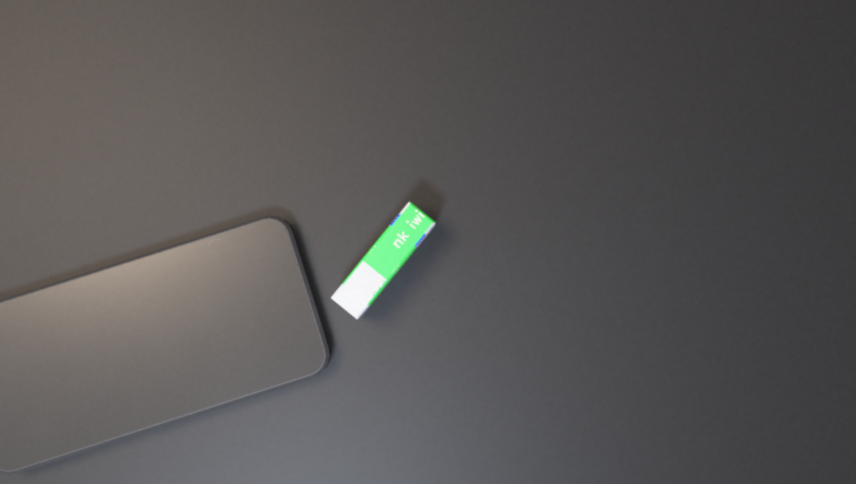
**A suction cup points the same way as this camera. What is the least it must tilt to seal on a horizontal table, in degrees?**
3

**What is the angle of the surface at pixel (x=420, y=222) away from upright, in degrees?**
90

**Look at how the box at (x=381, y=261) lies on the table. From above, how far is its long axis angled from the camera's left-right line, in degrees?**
51

